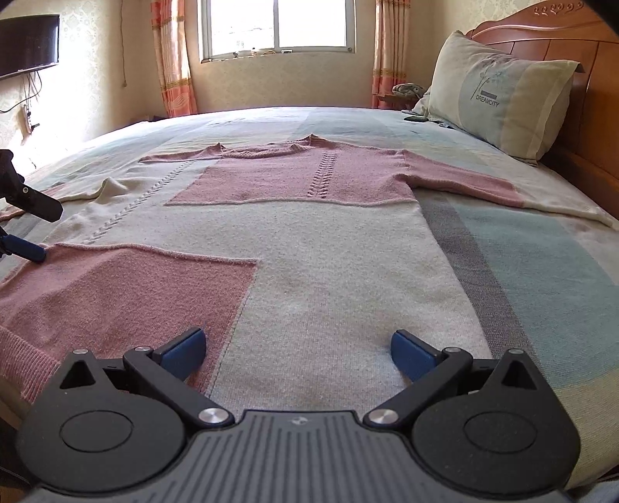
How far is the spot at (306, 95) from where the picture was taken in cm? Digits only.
221.9

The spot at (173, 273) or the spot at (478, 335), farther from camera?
spot at (173, 273)

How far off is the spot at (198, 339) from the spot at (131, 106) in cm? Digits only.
296.8

